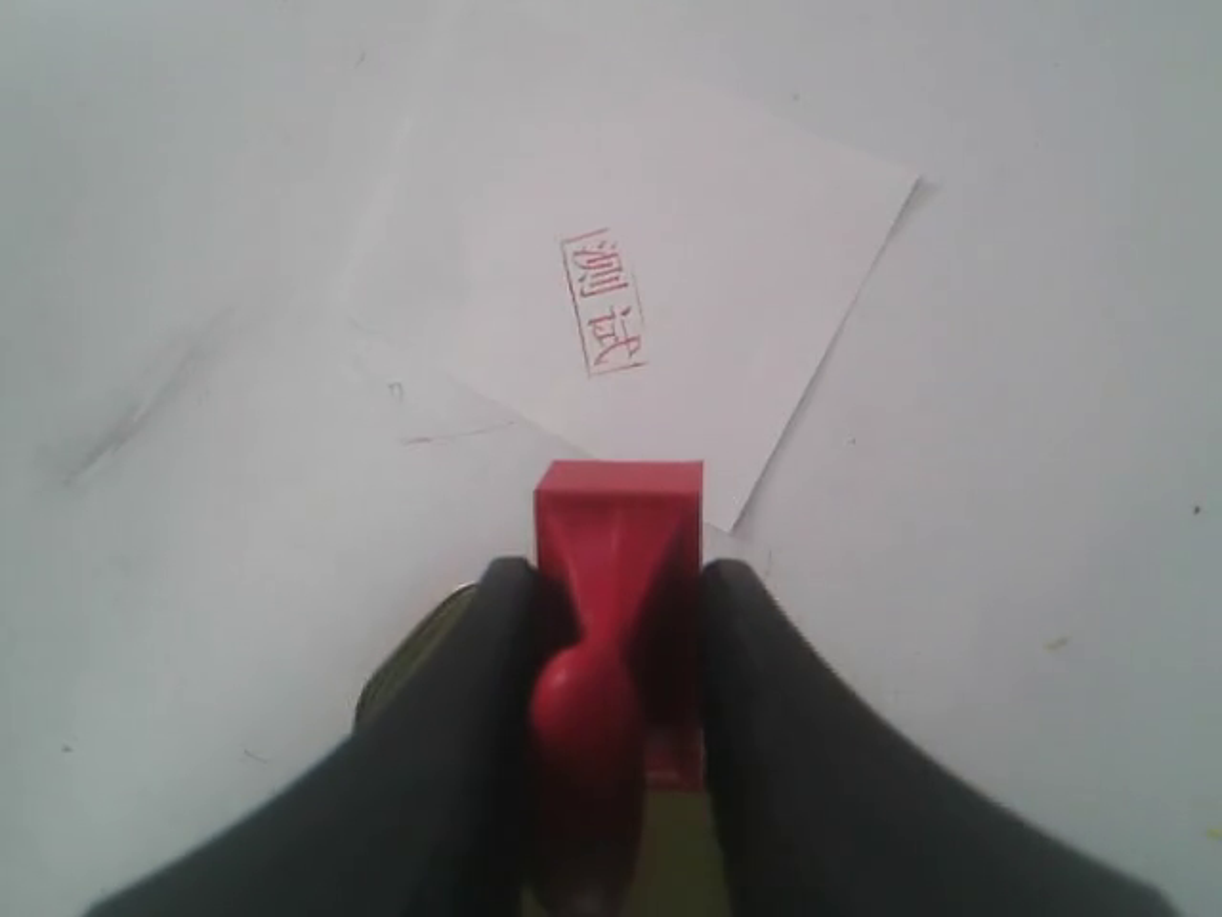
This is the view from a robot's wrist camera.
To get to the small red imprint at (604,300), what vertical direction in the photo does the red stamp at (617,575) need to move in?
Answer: Up.
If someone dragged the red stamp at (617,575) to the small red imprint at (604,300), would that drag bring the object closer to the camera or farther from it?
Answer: Farther.
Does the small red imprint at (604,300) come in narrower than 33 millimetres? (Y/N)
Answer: Y.
